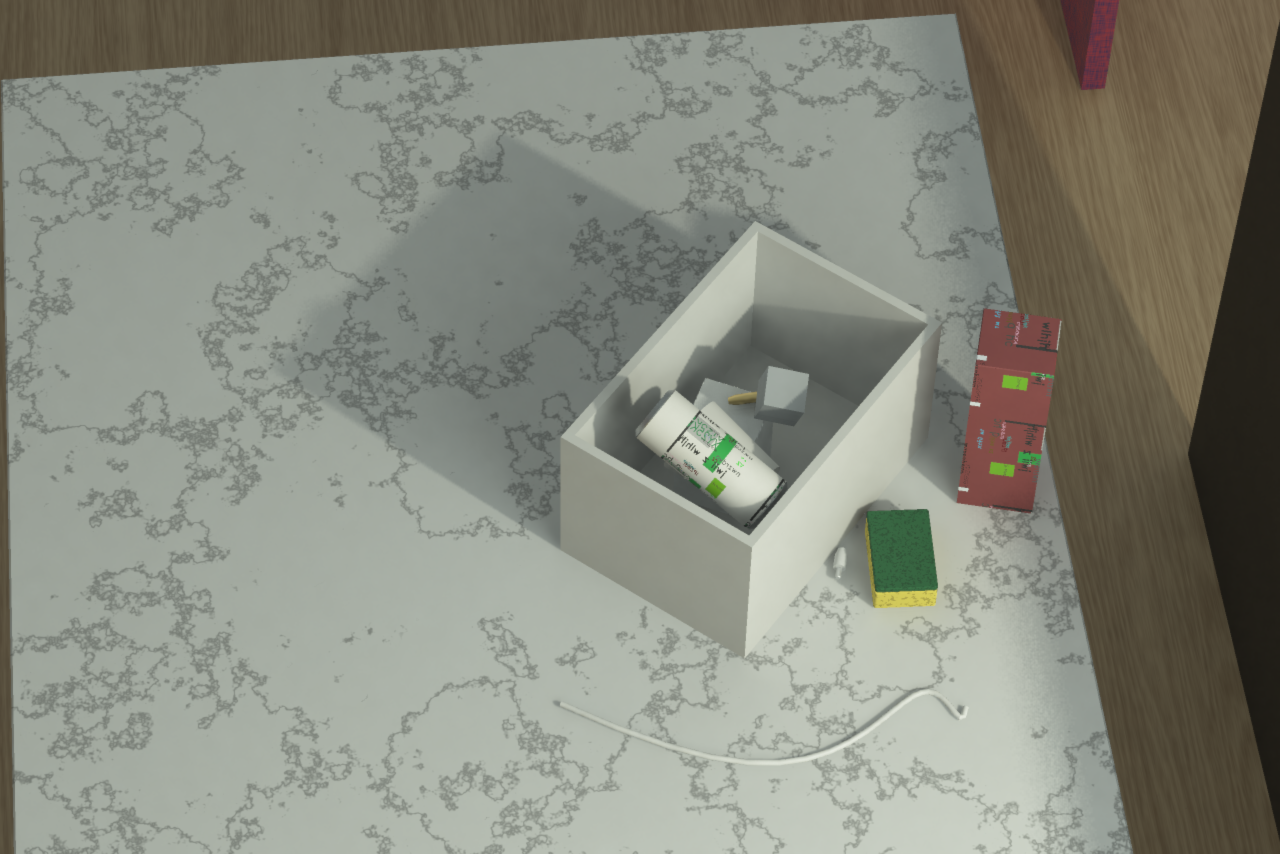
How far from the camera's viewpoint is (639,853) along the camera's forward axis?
11.145 ft

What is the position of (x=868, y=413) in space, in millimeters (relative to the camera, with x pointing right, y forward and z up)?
(199, 3478, 12)

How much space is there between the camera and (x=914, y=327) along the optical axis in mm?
3546

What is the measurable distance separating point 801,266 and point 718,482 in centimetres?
26.3

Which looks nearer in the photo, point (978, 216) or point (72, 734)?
point (72, 734)

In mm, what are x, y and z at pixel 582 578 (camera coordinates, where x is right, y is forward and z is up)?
(-51, 3567, -135)

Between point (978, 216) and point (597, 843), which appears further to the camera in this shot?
point (978, 216)

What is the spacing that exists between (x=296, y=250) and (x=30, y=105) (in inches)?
12.72

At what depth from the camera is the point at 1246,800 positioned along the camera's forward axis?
437.5 cm

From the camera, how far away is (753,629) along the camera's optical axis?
3.499 metres

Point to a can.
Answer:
(711, 459)

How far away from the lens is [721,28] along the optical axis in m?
5.050

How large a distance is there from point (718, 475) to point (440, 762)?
0.346m

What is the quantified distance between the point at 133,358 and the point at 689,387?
521mm

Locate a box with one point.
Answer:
(1008, 410)

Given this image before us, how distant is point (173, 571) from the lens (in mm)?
3564

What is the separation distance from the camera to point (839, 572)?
356.5cm

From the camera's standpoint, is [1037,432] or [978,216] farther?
[978,216]

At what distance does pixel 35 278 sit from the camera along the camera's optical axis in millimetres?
3763
